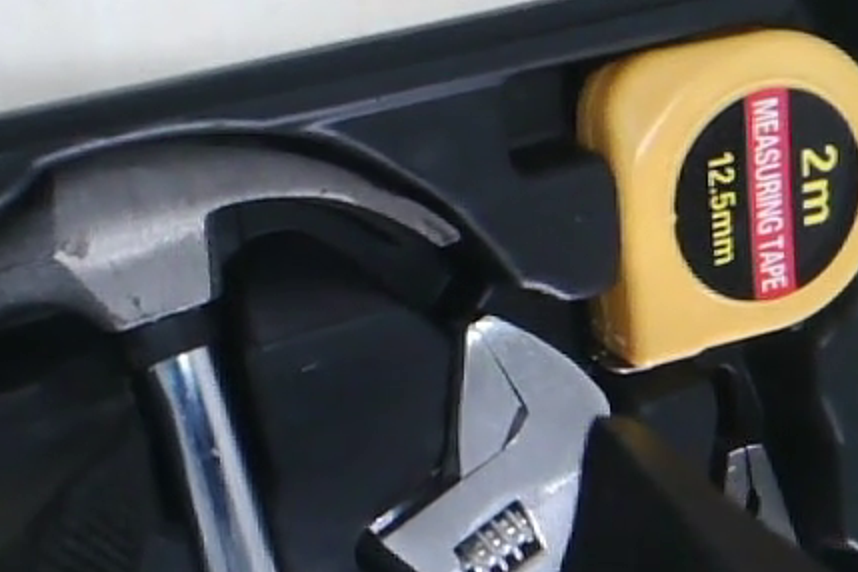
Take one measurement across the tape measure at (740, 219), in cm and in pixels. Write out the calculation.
Real size ≈ 5.6 cm
Endpoints: (725, 37), (750, 334)
Apparent size = √((750 − 725)² + (334 − 37)²) = 298 px
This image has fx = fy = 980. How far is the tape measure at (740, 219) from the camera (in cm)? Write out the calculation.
Distance from the camera = focal length × real size / apparent size = 980 × 5.6 / 298 = 18.4 cm
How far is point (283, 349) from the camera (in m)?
0.168
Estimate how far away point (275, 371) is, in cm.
16.8
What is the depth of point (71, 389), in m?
0.155
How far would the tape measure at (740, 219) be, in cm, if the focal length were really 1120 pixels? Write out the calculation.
Distance from the camera = focal length × real size / apparent size = 1120 × 5.6 / 298 = 21.0 cm
